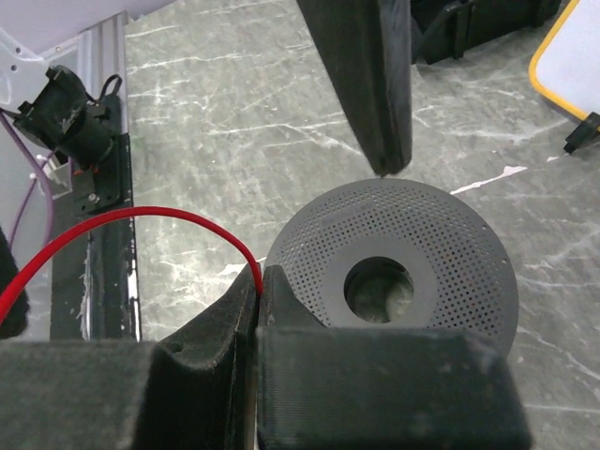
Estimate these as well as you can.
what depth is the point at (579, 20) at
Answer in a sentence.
The depth of the point at (579, 20) is 367 mm.
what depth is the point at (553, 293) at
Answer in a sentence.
The depth of the point at (553, 293) is 355 mm.
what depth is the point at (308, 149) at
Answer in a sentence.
The depth of the point at (308, 149) is 480 mm.
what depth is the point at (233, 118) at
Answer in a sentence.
The depth of the point at (233, 118) is 531 mm.
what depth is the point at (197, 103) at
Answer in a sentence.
The depth of the point at (197, 103) is 559 mm.
